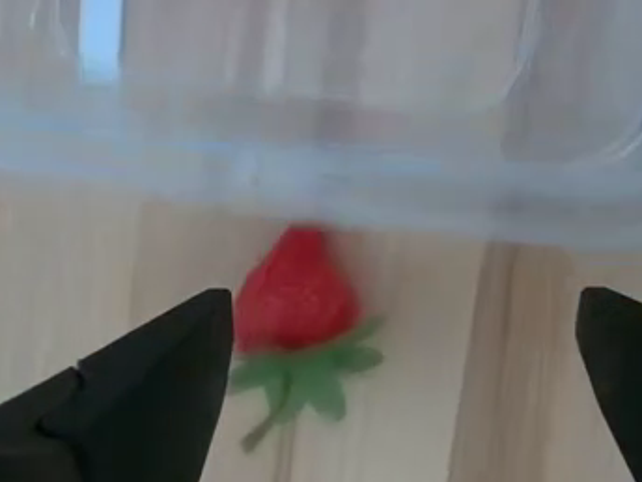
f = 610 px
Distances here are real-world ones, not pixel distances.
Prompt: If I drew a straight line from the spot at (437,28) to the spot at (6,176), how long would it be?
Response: ~5.0 inches

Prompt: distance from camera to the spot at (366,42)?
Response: ~6.0 inches

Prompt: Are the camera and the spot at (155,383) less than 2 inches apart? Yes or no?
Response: no

